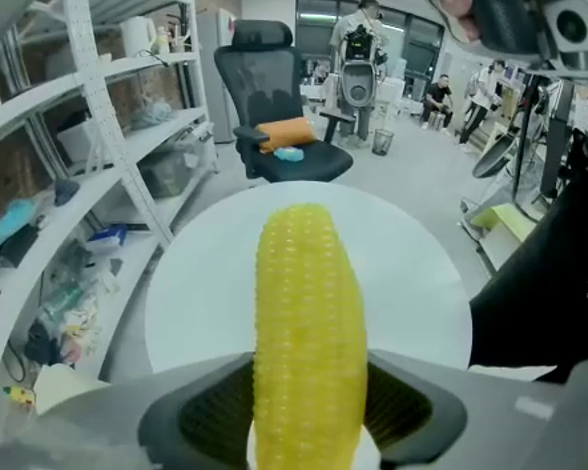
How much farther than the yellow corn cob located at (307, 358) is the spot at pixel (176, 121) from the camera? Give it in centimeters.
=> 102.3
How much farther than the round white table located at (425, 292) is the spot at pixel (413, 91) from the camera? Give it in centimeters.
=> 379.8
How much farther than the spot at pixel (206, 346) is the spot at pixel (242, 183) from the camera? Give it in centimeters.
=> 147.9
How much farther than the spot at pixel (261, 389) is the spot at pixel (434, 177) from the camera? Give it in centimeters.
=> 184.0
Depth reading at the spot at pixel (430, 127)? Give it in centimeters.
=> 325.3
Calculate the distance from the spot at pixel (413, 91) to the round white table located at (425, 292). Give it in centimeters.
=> 600.8
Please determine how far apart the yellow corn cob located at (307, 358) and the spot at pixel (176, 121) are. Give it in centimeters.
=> 149.5
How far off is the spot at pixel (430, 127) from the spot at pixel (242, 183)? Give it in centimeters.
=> 384.2
